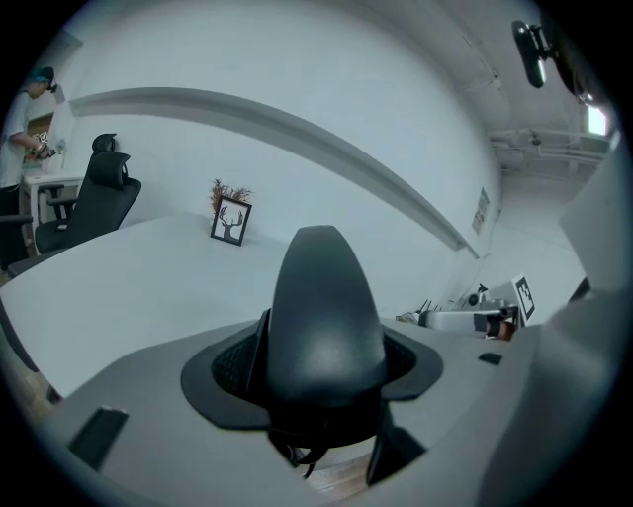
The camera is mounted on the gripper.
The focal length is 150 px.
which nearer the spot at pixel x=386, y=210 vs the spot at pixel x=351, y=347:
The spot at pixel x=351, y=347.
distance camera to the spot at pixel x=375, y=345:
72 millimetres.
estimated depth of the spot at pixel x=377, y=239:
1090 millimetres.
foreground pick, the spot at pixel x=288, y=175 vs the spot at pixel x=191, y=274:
The spot at pixel x=191, y=274.
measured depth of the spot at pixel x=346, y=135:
668 millimetres.
